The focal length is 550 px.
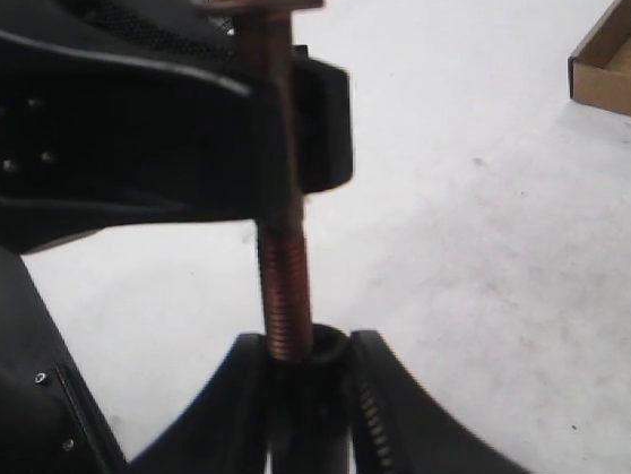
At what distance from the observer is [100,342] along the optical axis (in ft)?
1.490

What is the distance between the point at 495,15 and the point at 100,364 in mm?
469

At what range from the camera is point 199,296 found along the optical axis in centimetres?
44.6

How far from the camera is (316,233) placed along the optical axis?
1.454 ft

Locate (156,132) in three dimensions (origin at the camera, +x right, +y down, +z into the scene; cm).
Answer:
(-2.7, -1.8, 9.5)

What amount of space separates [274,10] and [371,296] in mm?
323

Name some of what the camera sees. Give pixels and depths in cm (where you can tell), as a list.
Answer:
- black sleeve (311, 441): 11.1 cm
- box (620, 69)

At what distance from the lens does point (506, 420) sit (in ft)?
1.036

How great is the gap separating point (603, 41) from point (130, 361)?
0.433 metres

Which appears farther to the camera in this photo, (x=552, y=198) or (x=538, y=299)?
(x=552, y=198)

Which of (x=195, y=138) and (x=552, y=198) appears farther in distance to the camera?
(x=552, y=198)

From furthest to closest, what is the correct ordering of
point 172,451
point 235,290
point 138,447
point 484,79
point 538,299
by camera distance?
point 484,79, point 235,290, point 138,447, point 538,299, point 172,451

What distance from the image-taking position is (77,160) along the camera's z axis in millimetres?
111

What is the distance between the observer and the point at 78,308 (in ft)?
1.598

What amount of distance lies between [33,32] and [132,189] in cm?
3.5

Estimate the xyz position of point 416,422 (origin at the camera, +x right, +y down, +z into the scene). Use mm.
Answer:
(15, 27, 82)

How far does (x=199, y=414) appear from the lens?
0.279ft

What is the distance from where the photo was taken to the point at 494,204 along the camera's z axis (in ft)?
1.319
